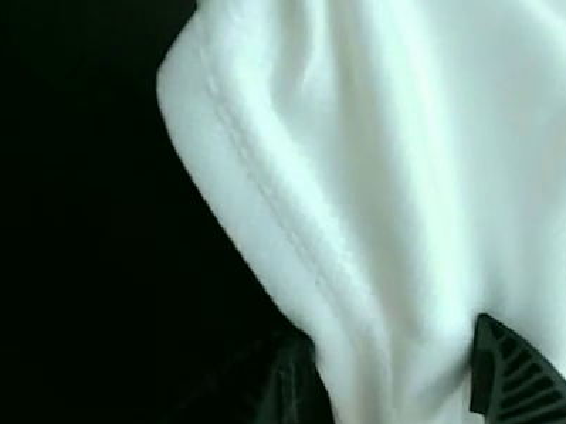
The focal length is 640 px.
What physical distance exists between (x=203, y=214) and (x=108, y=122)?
20 millimetres

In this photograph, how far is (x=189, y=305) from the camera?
0.111m

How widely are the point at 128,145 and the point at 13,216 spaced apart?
2.4 centimetres

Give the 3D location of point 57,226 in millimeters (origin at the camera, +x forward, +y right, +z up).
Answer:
(107, -36, -2)

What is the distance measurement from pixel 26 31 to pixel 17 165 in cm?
2.1

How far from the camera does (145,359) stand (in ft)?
0.386

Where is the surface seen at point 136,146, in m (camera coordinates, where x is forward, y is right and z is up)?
(0.100, -0.022, 0.010)

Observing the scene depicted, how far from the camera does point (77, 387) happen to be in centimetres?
12.2

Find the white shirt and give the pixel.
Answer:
(451, 151)

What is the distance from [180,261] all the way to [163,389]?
2.8cm

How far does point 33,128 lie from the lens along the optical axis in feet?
0.329

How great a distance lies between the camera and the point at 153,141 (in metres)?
0.099

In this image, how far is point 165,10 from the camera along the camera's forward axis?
0.092 meters

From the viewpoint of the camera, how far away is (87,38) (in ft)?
0.306

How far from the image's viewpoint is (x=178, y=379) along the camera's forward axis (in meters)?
0.119
